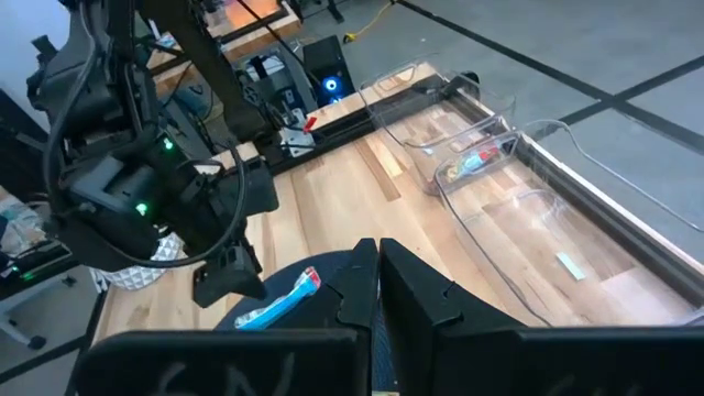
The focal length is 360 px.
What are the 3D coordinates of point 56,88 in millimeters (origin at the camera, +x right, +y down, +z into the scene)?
(-225, -81, 273)

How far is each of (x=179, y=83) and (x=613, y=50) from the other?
7.772 feet

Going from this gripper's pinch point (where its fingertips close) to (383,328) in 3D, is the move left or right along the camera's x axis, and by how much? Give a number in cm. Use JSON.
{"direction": "right", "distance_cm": 2.9}

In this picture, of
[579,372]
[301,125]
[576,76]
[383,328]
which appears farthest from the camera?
[576,76]

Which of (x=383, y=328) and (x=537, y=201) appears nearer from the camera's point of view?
(x=383, y=328)

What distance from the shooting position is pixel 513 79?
217.8 centimetres

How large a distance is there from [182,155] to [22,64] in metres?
3.329

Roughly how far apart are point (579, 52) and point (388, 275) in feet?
8.724

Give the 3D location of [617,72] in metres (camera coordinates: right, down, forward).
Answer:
(1.462, -0.665, 1.927)

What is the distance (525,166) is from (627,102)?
1.682m

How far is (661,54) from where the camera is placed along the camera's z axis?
1.912m

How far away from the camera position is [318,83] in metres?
2.020

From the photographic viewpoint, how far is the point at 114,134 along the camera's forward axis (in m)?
0.280

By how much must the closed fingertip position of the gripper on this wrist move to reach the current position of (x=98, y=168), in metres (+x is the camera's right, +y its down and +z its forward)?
(-0.189, -0.037, 0.143)

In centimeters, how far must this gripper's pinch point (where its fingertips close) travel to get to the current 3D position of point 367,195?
48.9

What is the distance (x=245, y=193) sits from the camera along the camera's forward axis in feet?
1.113

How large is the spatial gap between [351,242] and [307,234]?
8.2cm

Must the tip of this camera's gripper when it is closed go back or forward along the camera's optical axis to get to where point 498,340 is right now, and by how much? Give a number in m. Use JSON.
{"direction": "back", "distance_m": 0.067}

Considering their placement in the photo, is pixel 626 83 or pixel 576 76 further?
pixel 576 76

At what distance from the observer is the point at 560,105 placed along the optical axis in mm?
1876

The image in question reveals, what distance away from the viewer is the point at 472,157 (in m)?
0.545

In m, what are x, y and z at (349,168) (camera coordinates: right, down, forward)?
(0.000, -0.047, 0.662)

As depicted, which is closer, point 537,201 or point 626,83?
point 537,201

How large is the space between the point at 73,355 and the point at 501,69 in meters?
2.862

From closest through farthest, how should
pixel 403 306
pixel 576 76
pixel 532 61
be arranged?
pixel 403 306, pixel 576 76, pixel 532 61

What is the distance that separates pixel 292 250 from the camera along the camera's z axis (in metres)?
0.562

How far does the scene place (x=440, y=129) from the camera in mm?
661
